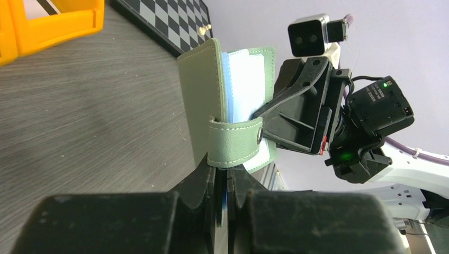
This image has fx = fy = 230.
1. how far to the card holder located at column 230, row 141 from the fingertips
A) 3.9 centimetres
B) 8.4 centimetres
A
